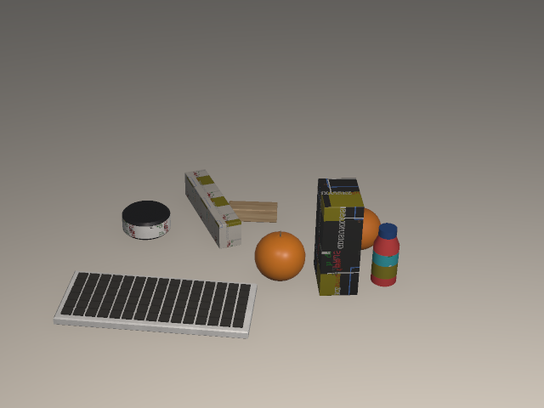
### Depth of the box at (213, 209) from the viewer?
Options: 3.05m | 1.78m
1.78m

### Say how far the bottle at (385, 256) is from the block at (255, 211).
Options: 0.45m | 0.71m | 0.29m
0.29m

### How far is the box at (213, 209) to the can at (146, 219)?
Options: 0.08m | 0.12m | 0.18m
0.12m

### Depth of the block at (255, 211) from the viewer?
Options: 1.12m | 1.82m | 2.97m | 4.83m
1.82m

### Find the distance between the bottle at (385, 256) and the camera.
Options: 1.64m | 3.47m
1.64m

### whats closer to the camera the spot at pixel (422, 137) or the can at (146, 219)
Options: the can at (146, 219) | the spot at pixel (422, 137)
the can at (146, 219)

